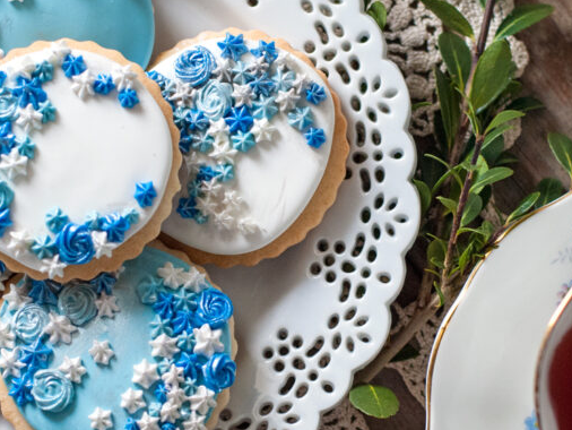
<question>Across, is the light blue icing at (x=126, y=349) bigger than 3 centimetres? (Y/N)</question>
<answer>Y.</answer>
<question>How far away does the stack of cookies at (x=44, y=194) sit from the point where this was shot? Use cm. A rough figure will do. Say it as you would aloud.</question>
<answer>Forty-three centimetres.</answer>
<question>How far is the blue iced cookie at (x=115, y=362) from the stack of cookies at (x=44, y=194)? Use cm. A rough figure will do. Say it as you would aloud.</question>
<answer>Six centimetres.</answer>
